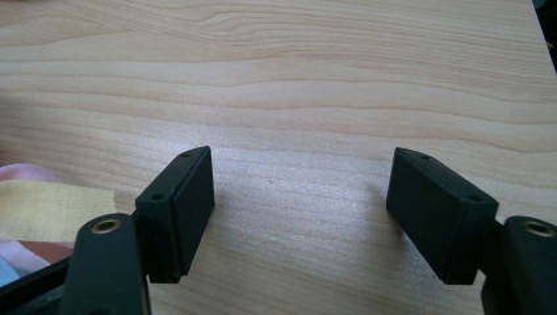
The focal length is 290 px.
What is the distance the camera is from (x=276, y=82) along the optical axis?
0.133 m

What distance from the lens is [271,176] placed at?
10.9 centimetres

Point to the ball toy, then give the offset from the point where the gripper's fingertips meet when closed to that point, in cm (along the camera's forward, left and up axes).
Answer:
[40,202], offset (-3.0, 7.8, -0.7)

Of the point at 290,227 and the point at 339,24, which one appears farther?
the point at 339,24

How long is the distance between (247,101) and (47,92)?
0.092m

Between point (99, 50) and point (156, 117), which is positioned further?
point (99, 50)

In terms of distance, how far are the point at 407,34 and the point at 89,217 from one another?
0.163 metres

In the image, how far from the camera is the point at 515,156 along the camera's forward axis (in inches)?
4.48

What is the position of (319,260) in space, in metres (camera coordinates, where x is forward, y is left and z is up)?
(0.095, -0.014, -0.034)

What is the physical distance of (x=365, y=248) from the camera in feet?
0.317

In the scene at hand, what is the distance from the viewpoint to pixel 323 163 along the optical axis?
0.367 ft

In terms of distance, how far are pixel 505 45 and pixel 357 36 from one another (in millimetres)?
75

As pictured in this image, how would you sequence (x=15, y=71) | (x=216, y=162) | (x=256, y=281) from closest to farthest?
(x=256, y=281), (x=216, y=162), (x=15, y=71)

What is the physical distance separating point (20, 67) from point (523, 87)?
0.239 m

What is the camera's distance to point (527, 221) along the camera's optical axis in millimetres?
61

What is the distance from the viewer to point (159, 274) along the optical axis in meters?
0.065

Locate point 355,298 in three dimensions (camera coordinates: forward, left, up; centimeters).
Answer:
(8.9, -2.4, -4.4)

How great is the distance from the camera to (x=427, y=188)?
7.4 cm
